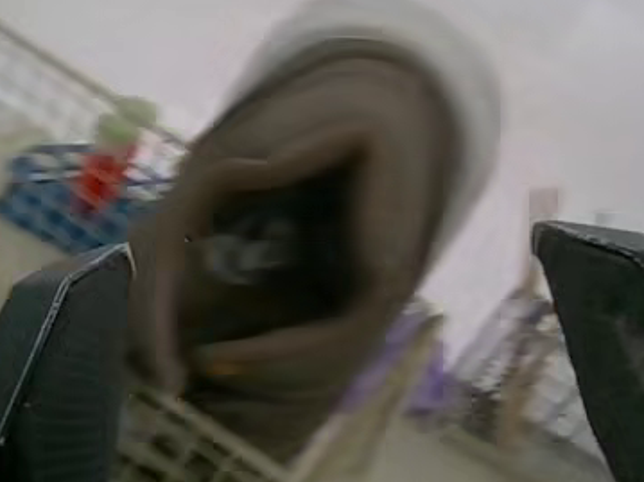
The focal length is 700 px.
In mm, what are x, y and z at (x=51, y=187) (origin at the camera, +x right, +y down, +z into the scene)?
(-232, -46, 585)

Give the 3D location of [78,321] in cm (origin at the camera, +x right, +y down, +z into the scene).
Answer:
(-2.8, 0.9, 7.8)

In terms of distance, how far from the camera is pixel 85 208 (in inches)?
22.78

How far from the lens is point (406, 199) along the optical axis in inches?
6.70

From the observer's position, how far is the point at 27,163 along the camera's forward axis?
0.59m

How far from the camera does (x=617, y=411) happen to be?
82 mm

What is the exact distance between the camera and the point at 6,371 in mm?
66

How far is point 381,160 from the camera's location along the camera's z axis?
0.555 feet

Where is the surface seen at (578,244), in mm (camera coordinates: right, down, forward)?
(33, 0, 93)

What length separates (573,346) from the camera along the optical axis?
9.6 cm

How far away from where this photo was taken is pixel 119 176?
0.58m

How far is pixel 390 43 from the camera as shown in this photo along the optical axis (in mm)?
189
